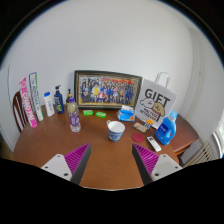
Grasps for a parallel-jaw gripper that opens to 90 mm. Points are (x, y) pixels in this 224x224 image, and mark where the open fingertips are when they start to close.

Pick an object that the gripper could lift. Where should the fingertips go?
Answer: [[106, 132], [122, 134]]

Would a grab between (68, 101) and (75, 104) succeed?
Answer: Yes

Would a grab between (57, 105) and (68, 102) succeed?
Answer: No

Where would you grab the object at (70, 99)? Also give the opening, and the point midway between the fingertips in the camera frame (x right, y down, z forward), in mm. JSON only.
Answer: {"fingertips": [[66, 103], [76, 101]], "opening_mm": 65, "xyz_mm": [-226, -50, 445]}

